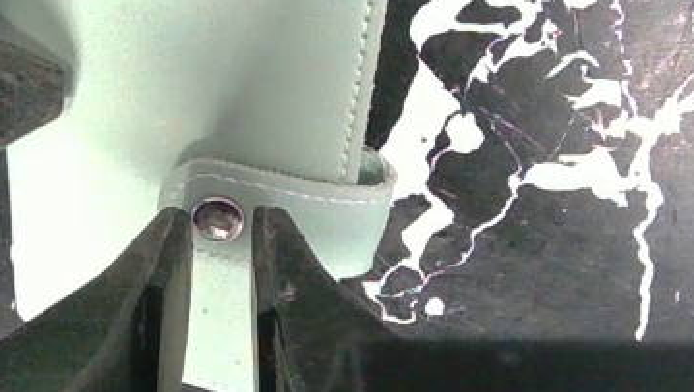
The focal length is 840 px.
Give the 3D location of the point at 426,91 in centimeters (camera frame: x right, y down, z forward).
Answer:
(1.5, -2.0, 16.2)

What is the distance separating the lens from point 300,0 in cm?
13.7

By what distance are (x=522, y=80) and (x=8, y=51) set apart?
0.299ft

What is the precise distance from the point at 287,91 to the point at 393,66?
0.081ft

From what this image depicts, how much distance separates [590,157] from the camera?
0.16m

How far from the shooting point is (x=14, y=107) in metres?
0.14

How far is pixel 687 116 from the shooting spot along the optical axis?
155mm

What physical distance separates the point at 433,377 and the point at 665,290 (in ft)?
0.50

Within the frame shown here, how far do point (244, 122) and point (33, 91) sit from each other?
0.124 ft

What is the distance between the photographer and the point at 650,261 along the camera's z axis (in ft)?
0.56

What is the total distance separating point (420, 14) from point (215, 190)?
50mm

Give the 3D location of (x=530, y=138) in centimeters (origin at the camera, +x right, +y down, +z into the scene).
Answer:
(3.4, -1.1, 16.3)

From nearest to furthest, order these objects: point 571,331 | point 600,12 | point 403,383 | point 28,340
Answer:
point 403,383 < point 28,340 < point 600,12 < point 571,331

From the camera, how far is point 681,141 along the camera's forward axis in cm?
15.8

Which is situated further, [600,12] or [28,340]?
[600,12]

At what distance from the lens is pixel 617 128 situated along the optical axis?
0.520 ft

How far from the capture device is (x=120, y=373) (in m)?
0.08

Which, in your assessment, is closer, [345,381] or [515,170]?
[345,381]

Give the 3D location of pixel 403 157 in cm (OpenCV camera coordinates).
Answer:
(1.1, -0.8, 17.0)

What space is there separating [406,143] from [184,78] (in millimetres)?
47

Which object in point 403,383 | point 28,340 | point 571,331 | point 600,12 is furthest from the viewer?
point 571,331

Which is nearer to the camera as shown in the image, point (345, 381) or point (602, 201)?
point (345, 381)

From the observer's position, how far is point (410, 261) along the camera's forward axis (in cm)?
18.4
